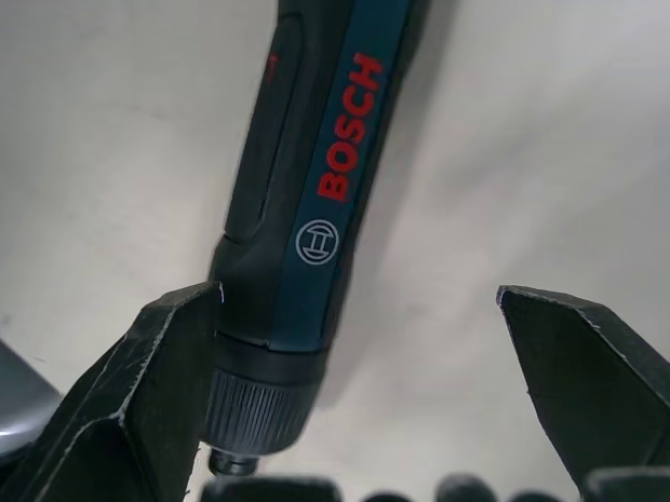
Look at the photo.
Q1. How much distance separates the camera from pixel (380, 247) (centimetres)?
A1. 12.2

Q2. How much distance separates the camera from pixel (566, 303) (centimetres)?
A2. 7.9

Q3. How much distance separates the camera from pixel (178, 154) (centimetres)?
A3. 12.6

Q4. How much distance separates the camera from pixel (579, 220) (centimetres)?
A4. 11.6

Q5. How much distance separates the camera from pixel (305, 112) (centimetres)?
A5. 9.3

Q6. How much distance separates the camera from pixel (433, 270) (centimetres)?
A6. 12.1

